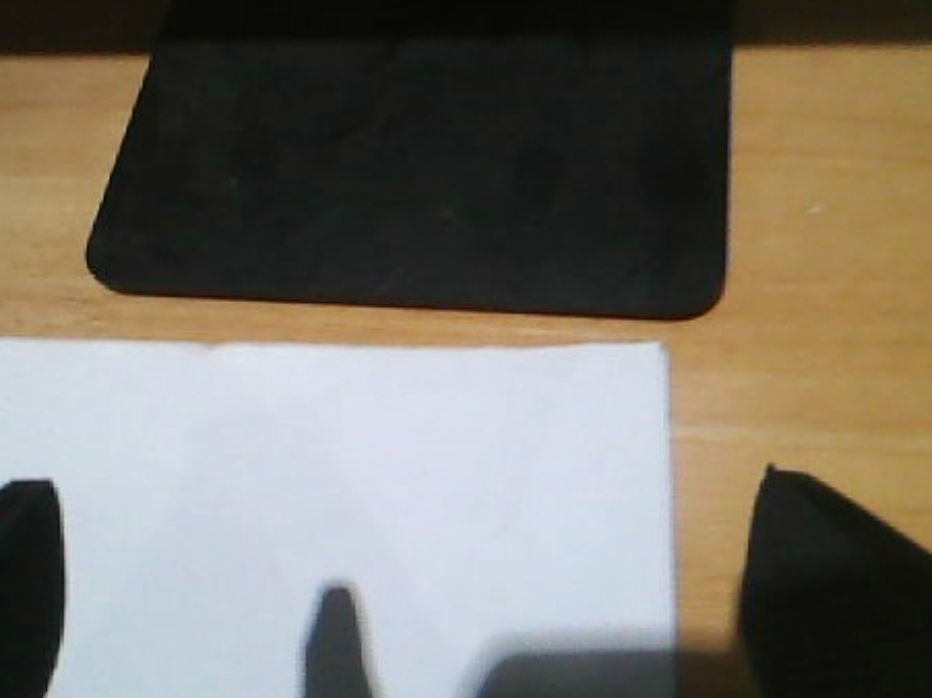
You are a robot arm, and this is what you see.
Does the TCP fall short of the paper after 40 millimetres along its heading? Return a boolean.
=> True
Give the horizontal offset in the image from the fingertips to the paper.
=> Right 19 millimetres.
